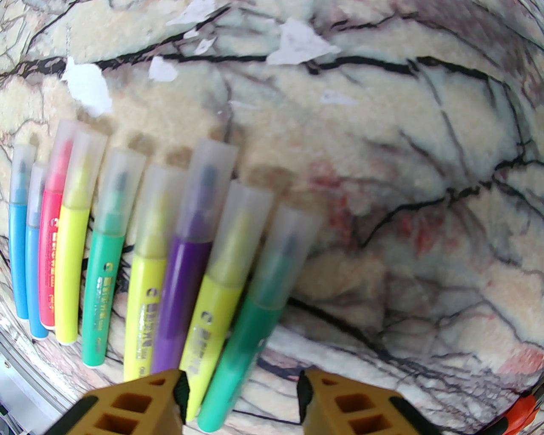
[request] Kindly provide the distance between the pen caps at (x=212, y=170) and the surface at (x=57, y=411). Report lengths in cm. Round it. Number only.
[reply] 34
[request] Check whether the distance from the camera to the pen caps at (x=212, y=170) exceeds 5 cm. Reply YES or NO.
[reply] YES.
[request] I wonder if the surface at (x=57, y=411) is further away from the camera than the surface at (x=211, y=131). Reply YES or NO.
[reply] YES.
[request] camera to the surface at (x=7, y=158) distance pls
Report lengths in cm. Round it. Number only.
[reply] 14
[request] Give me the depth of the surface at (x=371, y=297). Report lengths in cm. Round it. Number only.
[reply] 10
